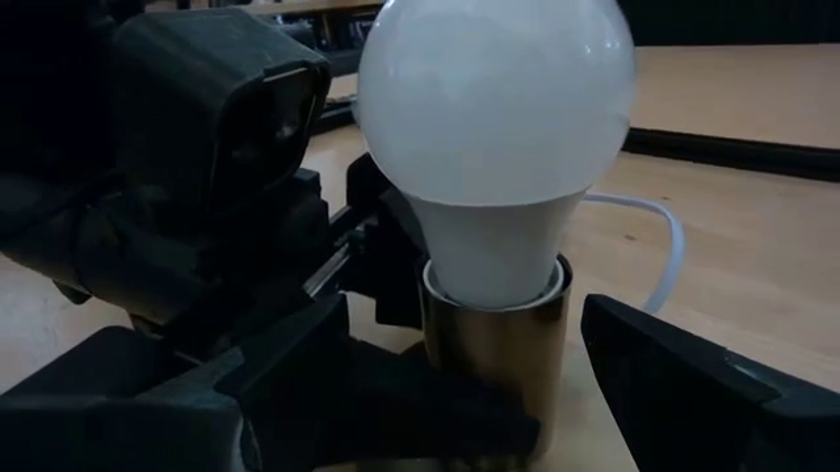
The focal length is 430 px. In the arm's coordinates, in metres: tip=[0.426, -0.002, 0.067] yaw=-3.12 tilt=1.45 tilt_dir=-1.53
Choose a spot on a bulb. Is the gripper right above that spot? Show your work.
Bulb: pixel (496, 79)
Where the gripper would land: (464, 309)
Gap right in the image ~ 0.012 m
Gap up in the image ~ -0.005 m, after correcting for the viewing angle (in raw pixels, the point is above the landing spot)
Image right, in the arm's axes = (cos(yaw), sin(yaw)) = (cos(-3.12), sin(-3.12)) = (-1.000, -0.022)
Image up, in the arm's axes = (-sin(yaw), cos(yaw)) = (0.022, -1.000)
Move = gap right * image right + gap up * image up = 0.012 * (-1.000, -0.022) + (-0.005) * (0.022, -1.000) = (-0.012, 0.005) m
Target = tip + move = (0.426, -0.002) + (-0.012, 0.005) = (0.414, 0.003) m
Distance to move = sqrt((-0.012)**2 + 0.005**2) = 0.013 m
Lined up (within 0.02 m)? 0.013 < 0.02, so yes
